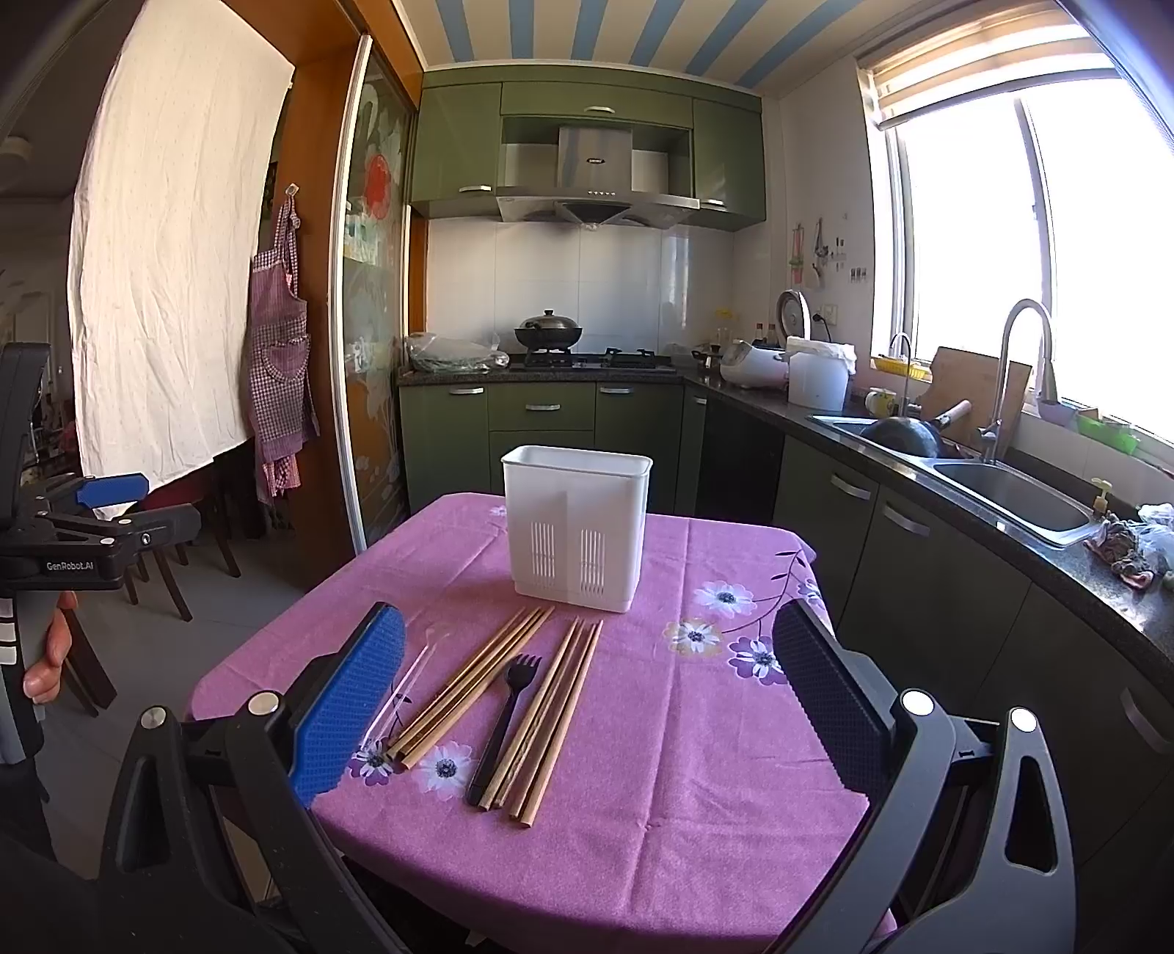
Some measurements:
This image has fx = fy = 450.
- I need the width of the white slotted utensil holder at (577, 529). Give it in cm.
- About 14.1 centimeters.
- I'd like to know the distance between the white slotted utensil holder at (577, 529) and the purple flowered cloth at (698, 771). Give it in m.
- About 0.253 meters.
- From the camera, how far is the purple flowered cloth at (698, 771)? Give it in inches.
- About 10.9 inches.
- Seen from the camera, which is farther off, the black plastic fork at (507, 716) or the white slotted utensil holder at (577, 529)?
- The white slotted utensil holder.
